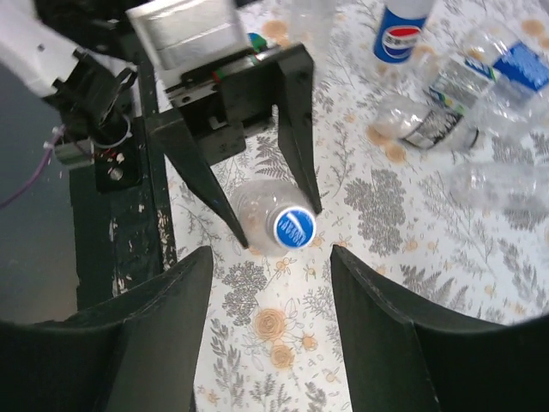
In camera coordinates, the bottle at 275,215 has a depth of 22.0 cm.
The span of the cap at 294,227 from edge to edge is 2.8 cm.
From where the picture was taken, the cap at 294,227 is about 21.6 cm away.
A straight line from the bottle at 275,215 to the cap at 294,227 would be 1.5 cm long.
